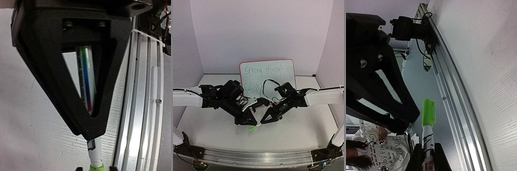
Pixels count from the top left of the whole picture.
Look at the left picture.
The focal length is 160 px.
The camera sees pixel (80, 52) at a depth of 97 mm.
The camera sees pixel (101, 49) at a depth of 101 mm.
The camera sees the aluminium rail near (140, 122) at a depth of 284 mm.
